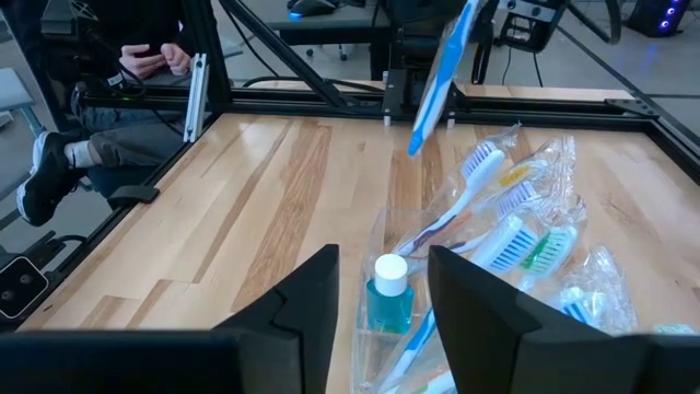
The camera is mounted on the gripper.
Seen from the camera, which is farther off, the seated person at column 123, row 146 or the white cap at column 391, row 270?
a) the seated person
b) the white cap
a

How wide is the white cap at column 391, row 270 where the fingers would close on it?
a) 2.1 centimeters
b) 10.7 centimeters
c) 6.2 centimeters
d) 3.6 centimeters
a

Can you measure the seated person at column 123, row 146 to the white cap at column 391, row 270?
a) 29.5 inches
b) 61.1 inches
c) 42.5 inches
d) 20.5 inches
c

